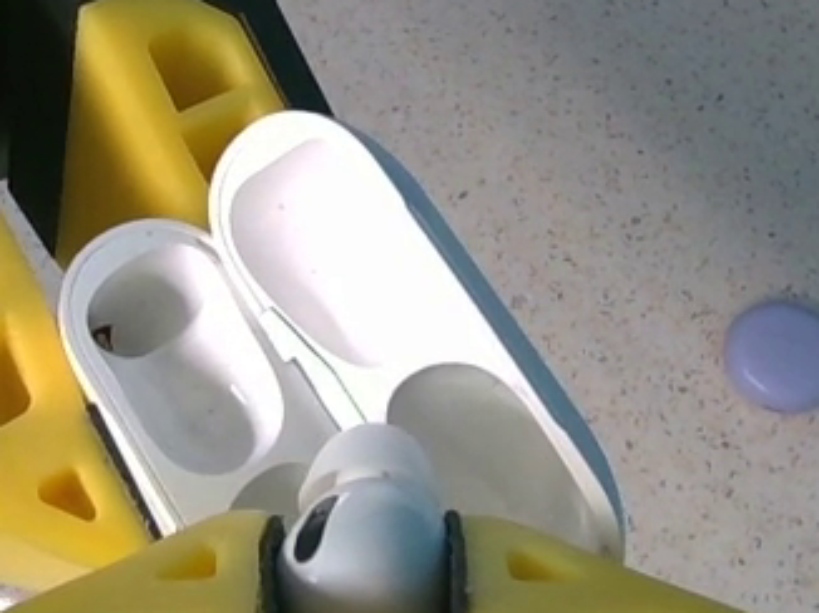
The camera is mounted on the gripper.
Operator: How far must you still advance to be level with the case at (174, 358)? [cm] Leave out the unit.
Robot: 2.3
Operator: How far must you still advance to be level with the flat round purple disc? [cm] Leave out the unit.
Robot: 28.2
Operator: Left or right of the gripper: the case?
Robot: left
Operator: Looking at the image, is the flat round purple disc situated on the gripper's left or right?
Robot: right
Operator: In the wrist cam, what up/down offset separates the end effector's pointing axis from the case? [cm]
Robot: up 0.8
